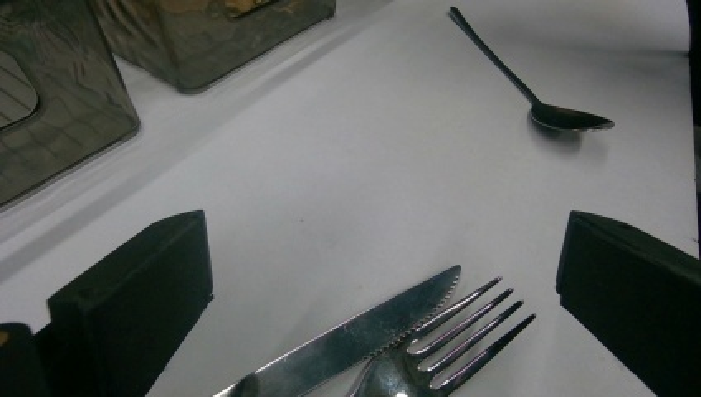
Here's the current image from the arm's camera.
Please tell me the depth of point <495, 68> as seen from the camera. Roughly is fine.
Approx. 10 in

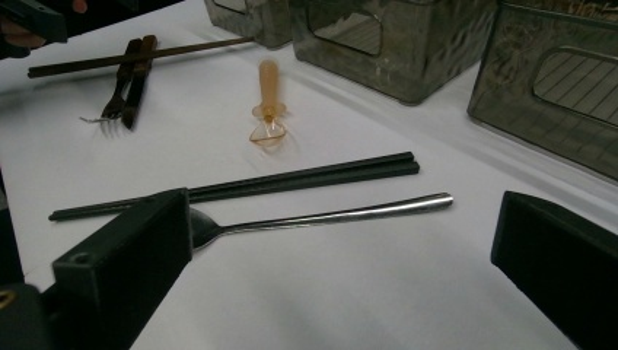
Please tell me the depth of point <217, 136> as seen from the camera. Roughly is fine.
Approx. 10 in

